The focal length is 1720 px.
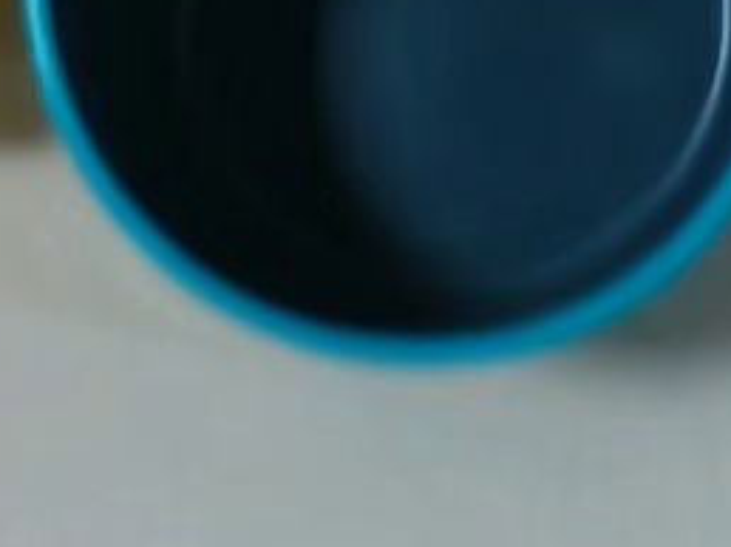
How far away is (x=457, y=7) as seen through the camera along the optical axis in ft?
0.988

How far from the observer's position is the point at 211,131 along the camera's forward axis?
0.992 feet

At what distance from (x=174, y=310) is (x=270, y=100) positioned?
0.042 m

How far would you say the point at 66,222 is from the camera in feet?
1.039

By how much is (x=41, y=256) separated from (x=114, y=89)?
54 mm

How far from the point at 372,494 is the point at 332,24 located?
3.31 inches

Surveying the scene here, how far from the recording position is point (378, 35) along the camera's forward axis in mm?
303

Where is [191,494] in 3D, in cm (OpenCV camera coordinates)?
(-3.2, 4.0, 31.6)

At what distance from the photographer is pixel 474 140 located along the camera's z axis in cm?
30.2

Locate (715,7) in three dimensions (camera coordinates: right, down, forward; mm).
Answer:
(60, -46, 294)

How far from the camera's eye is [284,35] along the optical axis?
0.306 metres

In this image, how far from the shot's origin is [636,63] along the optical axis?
0.296 m

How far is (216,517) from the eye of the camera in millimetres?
316

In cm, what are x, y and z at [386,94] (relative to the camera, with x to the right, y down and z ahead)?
(0.4, -3.1, 30.4)

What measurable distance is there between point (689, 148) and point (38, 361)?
12.4cm

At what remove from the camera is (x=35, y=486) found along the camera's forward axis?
1.052 feet

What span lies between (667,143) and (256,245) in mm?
73
